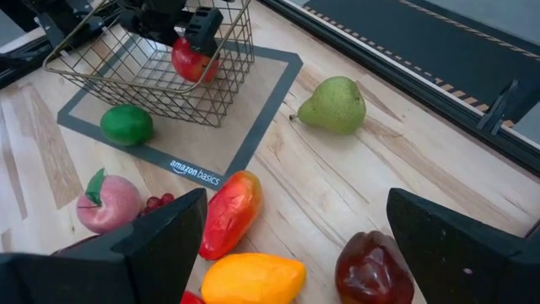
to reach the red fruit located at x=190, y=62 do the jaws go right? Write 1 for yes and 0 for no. 0
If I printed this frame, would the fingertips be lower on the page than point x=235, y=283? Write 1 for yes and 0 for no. 0.
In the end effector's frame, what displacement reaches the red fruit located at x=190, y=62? It's 14.2 cm left, 3.7 cm up and 36.1 cm forward.
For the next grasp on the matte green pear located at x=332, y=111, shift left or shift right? My answer: right.
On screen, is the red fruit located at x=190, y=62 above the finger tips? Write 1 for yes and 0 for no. 1.
